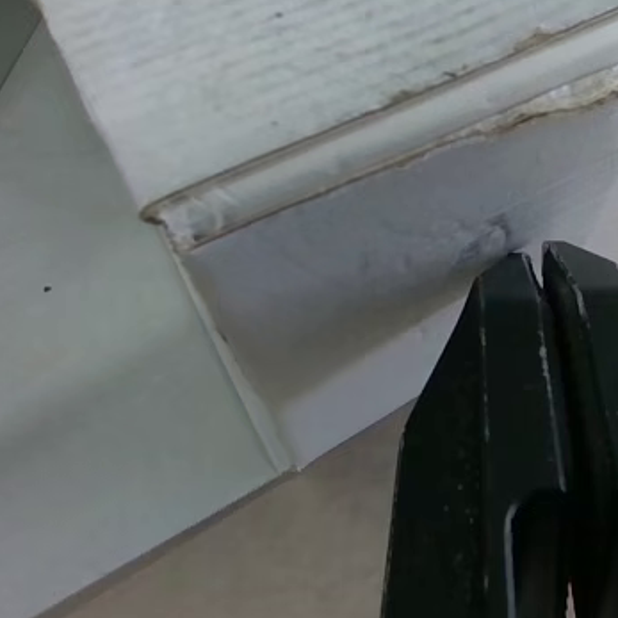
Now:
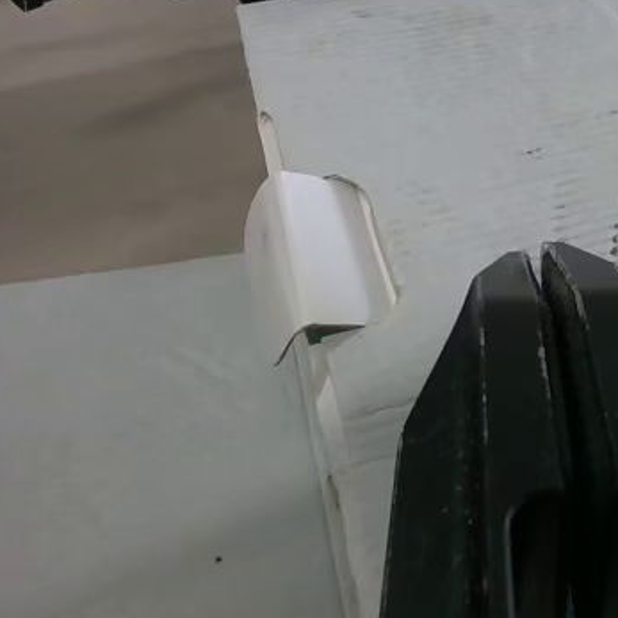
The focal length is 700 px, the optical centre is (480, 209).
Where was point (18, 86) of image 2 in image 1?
out of view
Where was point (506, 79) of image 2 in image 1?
out of view
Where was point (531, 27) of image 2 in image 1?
out of view
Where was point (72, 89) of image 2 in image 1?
out of view
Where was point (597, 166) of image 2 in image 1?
out of view
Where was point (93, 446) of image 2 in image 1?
out of view
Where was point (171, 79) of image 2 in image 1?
out of view
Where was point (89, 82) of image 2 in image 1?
out of view
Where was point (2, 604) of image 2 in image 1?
out of view
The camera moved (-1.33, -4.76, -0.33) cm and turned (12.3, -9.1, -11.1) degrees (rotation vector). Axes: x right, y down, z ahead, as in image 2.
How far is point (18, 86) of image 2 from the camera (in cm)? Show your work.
Same point in image 1: out of view, so can't triangulate
Estimated depth ≈ 24.5 cm
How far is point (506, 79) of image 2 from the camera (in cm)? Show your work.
Same point in image 1: out of view, so can't triangulate
Estimated depth ≈ 14.3 cm
